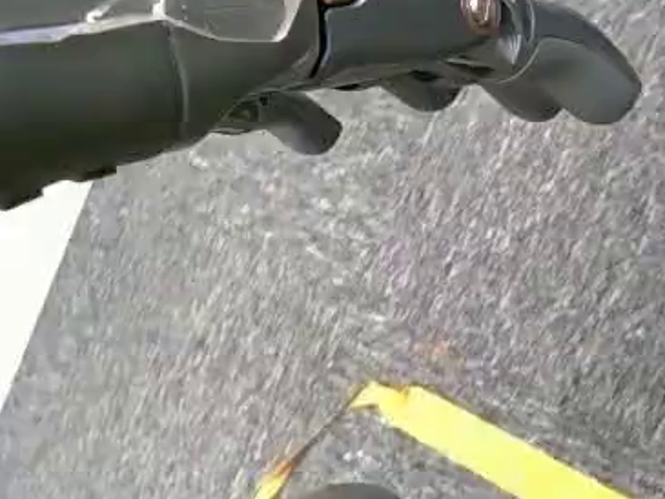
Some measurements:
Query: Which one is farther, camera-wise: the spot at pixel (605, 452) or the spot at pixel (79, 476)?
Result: spot at pixel (79, 476)
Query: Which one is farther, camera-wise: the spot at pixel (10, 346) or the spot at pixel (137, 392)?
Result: spot at pixel (10, 346)
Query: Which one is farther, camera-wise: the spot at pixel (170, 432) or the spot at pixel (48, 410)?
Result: spot at pixel (48, 410)
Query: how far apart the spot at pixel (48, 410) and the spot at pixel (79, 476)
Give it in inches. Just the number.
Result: 4.7
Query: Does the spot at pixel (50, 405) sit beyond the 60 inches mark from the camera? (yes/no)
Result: No
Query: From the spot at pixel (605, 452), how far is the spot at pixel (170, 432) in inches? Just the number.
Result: 20.5
